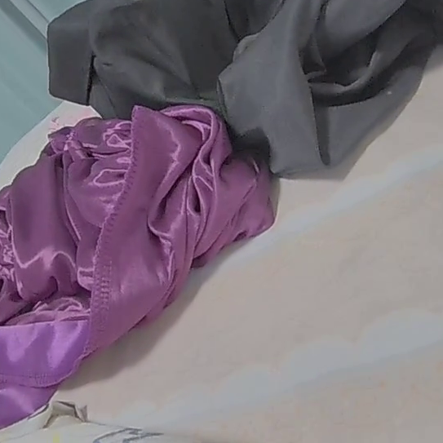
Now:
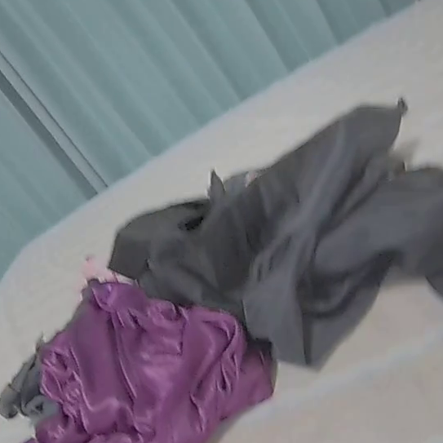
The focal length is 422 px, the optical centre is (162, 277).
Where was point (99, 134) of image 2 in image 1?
hidden
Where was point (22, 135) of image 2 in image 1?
[3, 29]
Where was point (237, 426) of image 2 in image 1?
[224, 266]
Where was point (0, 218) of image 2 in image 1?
out of view
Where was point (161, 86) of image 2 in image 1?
out of view
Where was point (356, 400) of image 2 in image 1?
[407, 207]
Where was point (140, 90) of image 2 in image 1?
out of view
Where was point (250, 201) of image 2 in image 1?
out of view
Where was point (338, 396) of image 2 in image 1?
[378, 205]
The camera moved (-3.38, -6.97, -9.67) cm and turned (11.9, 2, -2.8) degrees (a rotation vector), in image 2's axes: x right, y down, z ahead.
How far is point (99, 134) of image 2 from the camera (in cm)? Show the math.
Match in image 1: hidden, so can't triangulate
Depth by eye ≈ 155.0 cm
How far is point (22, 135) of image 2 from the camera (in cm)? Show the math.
Match in image 1: (3, 29)
Lens distortion: too large to triangulate
Depth by eye ≈ 160.1 cm
